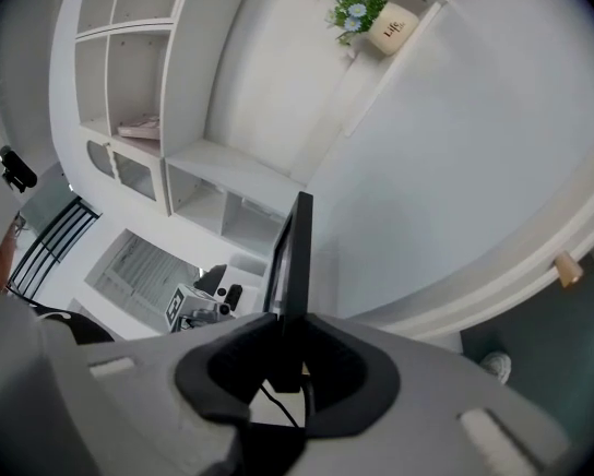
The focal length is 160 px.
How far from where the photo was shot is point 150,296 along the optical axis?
8.170ft

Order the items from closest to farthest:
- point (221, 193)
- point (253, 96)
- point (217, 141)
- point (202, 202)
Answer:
1. point (253, 96)
2. point (217, 141)
3. point (202, 202)
4. point (221, 193)

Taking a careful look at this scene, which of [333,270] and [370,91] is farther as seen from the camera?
[370,91]

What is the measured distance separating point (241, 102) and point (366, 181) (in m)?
0.60

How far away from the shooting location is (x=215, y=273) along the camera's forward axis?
0.98m

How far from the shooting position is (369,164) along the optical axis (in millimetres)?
214

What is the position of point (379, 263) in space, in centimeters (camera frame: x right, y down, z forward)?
(7.2, 2.3, 13.6)

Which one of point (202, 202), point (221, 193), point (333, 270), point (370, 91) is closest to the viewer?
point (333, 270)

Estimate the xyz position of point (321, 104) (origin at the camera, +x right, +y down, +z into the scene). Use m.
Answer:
(0.089, -0.463, 0.473)

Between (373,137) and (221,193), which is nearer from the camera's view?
(373,137)

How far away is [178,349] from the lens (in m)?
0.05

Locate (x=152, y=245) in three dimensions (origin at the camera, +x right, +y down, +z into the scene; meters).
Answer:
(-2.440, 0.140, 2.237)

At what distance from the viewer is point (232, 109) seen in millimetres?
518

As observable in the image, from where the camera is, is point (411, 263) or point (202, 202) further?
point (202, 202)

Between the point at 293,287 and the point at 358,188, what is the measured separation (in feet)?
0.58

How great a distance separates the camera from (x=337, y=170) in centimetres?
34.8

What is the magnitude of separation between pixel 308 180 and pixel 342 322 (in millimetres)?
661

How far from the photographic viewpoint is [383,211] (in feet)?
0.50

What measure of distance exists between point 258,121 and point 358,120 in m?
0.41

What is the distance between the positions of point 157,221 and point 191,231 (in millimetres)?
381

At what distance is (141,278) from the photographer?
214.6 centimetres

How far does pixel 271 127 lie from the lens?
0.56 metres

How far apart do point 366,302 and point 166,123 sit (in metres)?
0.65
